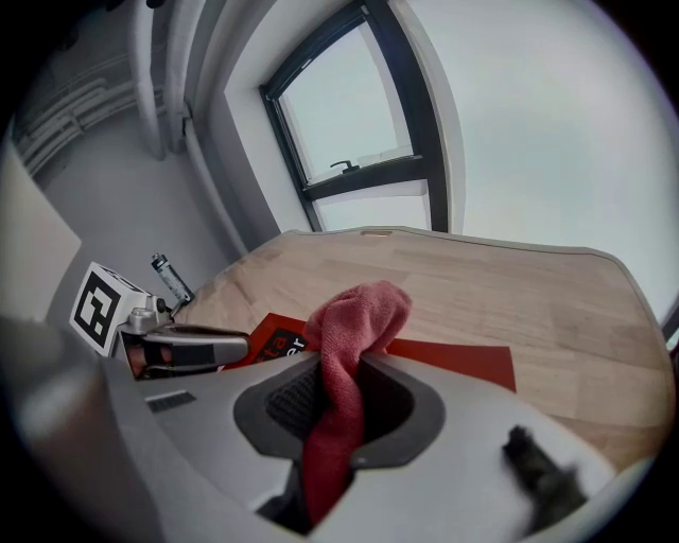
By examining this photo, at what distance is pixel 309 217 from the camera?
1204mm

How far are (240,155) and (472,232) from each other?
1.450 m

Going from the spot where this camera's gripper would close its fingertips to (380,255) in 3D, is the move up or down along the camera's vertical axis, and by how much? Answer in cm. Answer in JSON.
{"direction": "up", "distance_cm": 8.8}

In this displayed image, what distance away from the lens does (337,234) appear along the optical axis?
23.26 inches

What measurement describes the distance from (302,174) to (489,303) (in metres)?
1.239

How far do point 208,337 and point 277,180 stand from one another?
3.741 feet

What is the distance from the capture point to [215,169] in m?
1.087

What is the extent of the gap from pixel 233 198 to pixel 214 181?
9.46 inches

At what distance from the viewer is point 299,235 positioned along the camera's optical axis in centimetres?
76.2

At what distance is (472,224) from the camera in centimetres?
60.2

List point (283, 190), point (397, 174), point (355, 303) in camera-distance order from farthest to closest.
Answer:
point (283, 190) > point (397, 174) > point (355, 303)

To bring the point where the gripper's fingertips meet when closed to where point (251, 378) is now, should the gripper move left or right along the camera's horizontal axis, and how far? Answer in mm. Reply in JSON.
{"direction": "left", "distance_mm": 33}

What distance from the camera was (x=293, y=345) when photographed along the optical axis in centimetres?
14.5

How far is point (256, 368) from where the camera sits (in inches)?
2.64

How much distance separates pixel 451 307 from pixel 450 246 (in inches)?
6.89

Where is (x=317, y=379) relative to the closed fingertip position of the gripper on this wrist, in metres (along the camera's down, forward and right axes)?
(0.010, -0.025, -0.008)

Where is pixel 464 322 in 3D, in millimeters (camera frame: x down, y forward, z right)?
(67, 168, 152)

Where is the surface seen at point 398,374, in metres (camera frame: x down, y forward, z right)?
(0.050, 0.065, 0.026)

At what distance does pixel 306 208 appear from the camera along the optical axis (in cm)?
116.5

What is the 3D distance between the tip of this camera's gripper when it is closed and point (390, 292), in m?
0.055

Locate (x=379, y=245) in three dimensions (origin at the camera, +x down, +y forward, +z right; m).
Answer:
(-0.064, 0.412, 0.095)

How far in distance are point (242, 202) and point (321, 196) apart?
793 mm

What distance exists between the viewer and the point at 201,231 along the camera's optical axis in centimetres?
141.3

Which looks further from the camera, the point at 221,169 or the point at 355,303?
the point at 221,169

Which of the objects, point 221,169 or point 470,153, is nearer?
point 470,153

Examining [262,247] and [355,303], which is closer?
[355,303]

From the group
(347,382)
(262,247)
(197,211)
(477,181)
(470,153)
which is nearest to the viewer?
(347,382)
